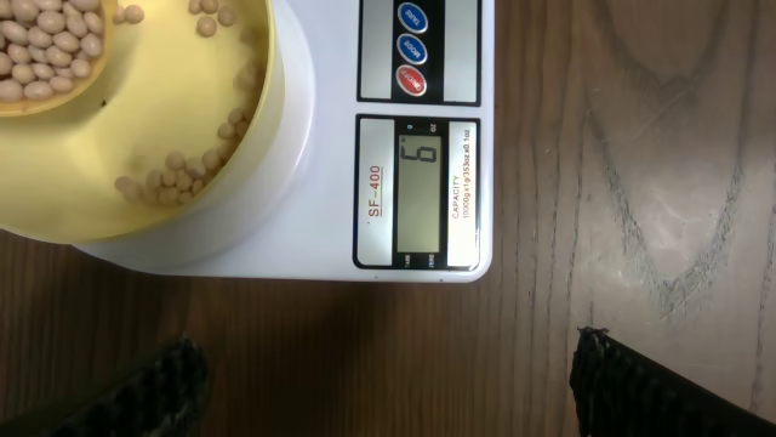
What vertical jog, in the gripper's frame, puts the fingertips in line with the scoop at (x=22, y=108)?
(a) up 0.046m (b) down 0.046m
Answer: a
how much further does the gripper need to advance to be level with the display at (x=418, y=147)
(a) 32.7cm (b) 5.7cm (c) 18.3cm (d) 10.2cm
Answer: d
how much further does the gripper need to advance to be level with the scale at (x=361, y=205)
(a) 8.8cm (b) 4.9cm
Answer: a
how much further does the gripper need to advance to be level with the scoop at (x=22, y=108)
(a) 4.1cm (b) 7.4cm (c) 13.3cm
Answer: b
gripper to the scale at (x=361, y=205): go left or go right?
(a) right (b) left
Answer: b
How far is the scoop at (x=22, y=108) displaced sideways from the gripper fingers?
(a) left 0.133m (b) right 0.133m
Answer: a
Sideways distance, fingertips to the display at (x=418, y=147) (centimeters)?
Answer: right 1.3cm
